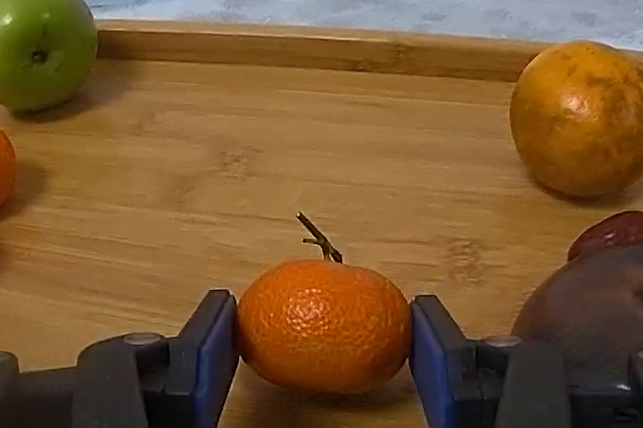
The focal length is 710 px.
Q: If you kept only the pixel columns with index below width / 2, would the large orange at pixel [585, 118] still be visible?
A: no
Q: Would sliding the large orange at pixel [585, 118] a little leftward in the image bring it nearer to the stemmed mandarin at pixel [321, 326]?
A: yes
